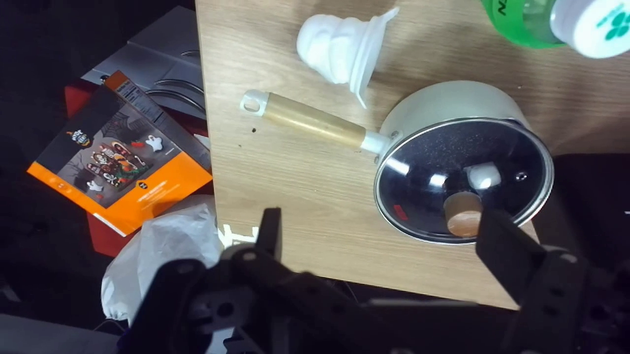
Depth to the spot at pixel (x=551, y=234), please. Roughly is fine. Reply in plain English.
I'd say 39 centimeters.
In terms of distance to the camera, which is greater: the spot at pixel (x=82, y=55) or the lid seen at (x=424, y=162)? Reply in plain English.
The more distant is the spot at pixel (x=82, y=55).
How far from the camera would you say the wooden knob seen at (x=462, y=213) is? Roughly is fine. Reply in plain English.
Its depth is about 33 centimeters.
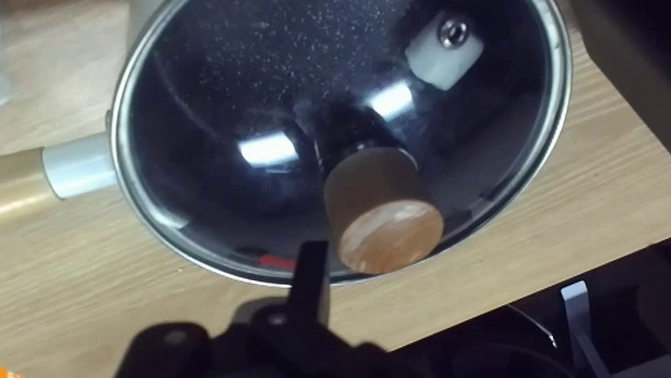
Depth to the spot at pixel (x=195, y=19), please. Roughly is fine. Reply in plain English.
I'd say 17 centimeters.
In terms of distance to the camera, which is greater: the spot at pixel (x=423, y=219) or the spot at pixel (x=16, y=294)? Reply in plain English.
The more distant is the spot at pixel (x=16, y=294).
How far from the camera would you say the spot at pixel (x=632, y=210) is? Roughly is fine. Reply in plain English.
Its depth is about 44 centimeters.
